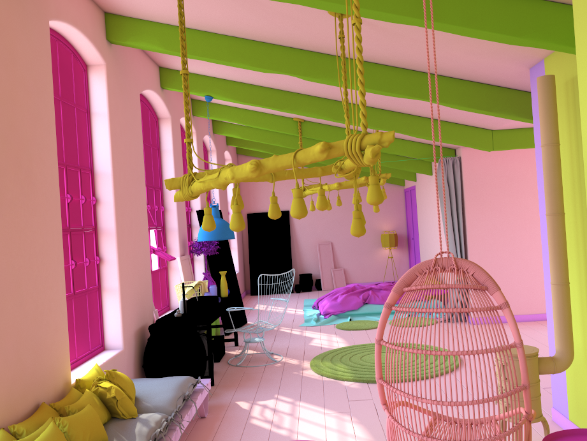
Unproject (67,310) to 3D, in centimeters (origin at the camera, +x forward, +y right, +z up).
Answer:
(498, -199, -79)

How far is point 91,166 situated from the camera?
5690mm

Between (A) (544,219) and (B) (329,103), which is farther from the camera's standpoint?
(B) (329,103)

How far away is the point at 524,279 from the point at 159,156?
6.14 metres

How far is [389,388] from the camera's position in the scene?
3.13 meters

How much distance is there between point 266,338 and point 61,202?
503 centimetres

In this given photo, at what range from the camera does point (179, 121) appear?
28.9 feet

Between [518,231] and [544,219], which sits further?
[518,231]

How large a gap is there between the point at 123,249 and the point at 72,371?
1393 mm

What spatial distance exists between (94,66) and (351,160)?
3676 mm

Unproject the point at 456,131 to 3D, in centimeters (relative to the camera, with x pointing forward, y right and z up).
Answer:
(763, 220, 121)

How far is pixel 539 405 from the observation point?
13.3 feet

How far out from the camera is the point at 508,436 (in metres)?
2.95

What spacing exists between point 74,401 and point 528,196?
7.70 meters

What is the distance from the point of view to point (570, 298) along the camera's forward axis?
13.5 ft

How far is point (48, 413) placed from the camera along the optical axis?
376cm

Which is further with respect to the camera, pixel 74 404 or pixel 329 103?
pixel 329 103

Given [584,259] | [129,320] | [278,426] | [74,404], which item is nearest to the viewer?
[74,404]

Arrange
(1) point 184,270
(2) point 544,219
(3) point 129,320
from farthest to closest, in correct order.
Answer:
(1) point 184,270 > (3) point 129,320 > (2) point 544,219

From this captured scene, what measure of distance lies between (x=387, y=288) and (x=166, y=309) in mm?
4798

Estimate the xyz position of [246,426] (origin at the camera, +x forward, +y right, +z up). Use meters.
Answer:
(5.27, -0.44, -1.92)

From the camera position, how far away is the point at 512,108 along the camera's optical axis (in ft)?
18.4

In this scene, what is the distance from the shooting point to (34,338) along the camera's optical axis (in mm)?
3933
